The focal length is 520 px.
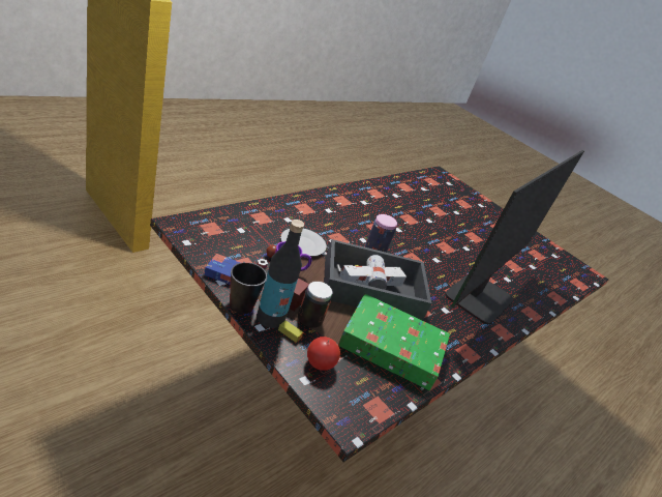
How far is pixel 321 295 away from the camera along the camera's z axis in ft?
4.284

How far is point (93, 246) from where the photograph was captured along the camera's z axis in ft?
8.046

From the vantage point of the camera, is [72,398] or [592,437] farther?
[592,437]

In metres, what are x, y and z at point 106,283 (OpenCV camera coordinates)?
(-0.993, 0.153, 2.287)

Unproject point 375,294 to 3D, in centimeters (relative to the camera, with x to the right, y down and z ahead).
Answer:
(12.6, 12.9, 145.2)

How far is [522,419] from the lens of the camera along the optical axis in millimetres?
2312

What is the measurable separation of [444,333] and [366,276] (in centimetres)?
26.7

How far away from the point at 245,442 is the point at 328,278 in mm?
786

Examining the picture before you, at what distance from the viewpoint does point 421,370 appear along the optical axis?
1.274 meters

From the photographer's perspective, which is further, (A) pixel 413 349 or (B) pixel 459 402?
(B) pixel 459 402

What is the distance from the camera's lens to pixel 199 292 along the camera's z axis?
2400 mm

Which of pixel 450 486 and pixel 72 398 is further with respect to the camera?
pixel 450 486

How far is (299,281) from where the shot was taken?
55.42 inches

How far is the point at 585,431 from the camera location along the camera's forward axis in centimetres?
236.3

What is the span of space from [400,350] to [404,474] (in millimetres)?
856

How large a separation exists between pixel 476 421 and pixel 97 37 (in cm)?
233.5

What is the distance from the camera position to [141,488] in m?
1.626
